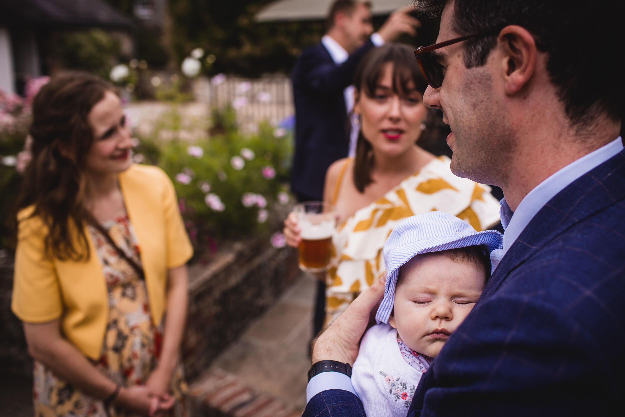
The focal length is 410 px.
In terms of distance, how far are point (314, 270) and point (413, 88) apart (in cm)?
103

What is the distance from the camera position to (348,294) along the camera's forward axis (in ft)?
6.31

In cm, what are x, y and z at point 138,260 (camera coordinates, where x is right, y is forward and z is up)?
(-92, 217, -27)

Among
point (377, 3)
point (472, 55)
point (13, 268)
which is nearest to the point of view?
point (472, 55)

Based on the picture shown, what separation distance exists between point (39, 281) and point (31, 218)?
0.30 m

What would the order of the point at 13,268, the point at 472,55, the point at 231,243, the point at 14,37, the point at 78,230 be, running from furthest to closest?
the point at 14,37 → the point at 231,243 → the point at 13,268 → the point at 78,230 → the point at 472,55

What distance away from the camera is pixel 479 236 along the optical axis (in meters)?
1.14

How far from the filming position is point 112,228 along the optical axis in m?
2.14

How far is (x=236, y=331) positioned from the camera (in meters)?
3.88

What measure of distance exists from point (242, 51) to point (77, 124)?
16.6 metres

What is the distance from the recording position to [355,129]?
11.0 ft

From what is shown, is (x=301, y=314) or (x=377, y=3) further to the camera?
(x=377, y=3)

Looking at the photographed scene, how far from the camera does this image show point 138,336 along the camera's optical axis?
2146 mm

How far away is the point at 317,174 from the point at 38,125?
2.12 m

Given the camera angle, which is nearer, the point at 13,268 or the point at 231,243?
the point at 13,268

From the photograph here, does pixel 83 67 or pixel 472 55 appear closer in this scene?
pixel 472 55

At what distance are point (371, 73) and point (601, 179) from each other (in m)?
1.43

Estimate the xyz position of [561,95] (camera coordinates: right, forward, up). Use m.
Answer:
(0.53, 0.87, 0.24)

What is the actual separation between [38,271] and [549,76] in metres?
2.10

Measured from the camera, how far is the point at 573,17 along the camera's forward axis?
0.83 m

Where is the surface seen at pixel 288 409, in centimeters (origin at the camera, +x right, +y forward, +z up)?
(-17, 289, -142)

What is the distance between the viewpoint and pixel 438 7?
1.13 metres

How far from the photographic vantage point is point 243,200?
12.6 ft
